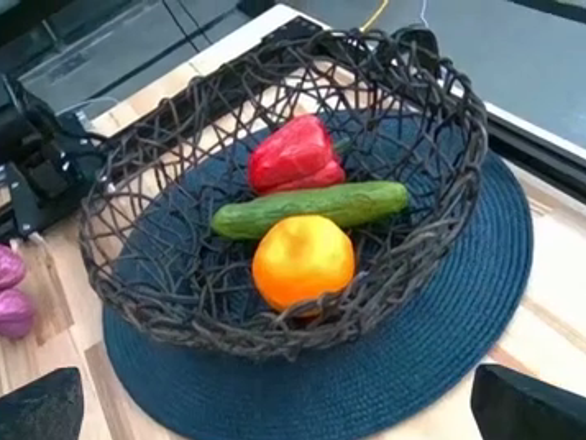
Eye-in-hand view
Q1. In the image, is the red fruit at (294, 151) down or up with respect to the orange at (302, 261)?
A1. Up

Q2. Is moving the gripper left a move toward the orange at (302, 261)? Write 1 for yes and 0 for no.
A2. 0

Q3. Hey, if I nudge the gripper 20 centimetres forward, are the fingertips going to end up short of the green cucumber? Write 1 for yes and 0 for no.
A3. 1

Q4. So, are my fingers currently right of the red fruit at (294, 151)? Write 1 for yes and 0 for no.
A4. 0

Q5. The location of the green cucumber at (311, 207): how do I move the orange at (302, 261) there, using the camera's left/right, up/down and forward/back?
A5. 1.4 centimetres to the right, 4.8 centimetres up, 5.7 centimetres forward

